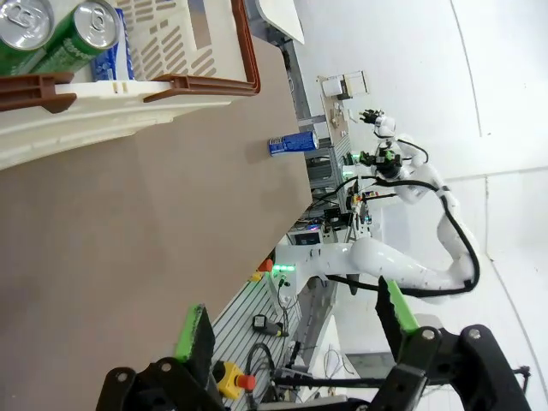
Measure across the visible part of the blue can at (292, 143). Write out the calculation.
True size ~ 13.4 cm
Opposite edges: (269, 146), (318, 140)
Apparent size = sqrt((318 - 269)**2 + (146 - 140)**2) = 49 px
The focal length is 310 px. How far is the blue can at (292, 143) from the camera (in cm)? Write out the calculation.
Distance = focal length * true size / apparent size = 310 * 13.4 / 49 = 84.8 cm
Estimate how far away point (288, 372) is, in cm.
106.7
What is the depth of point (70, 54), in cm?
19.9
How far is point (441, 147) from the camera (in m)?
4.042
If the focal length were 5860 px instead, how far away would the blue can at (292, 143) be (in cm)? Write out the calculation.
Distance = focal length * true size / apparent size = 5860 * 13.4 / 49 = 1602.5 cm
